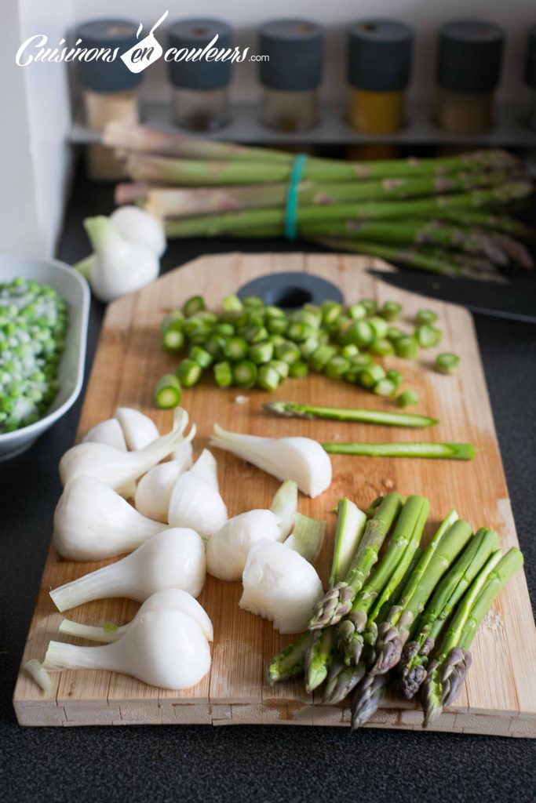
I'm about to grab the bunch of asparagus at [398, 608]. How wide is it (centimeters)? 9.2 cm
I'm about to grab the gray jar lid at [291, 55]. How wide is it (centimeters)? 4.1 cm
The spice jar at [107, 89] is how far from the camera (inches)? Roughly 31.6 in from the viewpoint.
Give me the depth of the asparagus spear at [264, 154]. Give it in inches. The camera is 31.7 in from the asparagus spear at [264, 154].
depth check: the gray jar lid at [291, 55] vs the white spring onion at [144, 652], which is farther That's the gray jar lid.
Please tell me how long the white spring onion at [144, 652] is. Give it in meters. Approximately 0.064 m.
